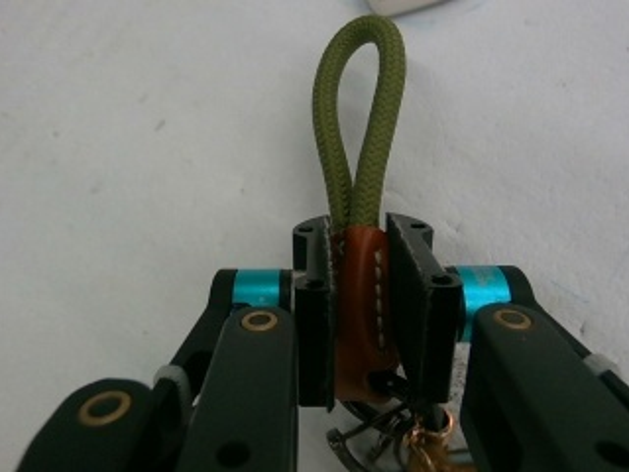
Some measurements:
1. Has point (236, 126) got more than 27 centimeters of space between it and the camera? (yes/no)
no
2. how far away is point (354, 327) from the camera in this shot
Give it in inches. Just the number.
3.7
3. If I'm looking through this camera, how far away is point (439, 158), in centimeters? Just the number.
13.4
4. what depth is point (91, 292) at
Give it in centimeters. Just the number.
14.4
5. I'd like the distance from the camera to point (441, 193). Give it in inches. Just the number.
5.2
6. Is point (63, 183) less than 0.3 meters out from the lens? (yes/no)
yes
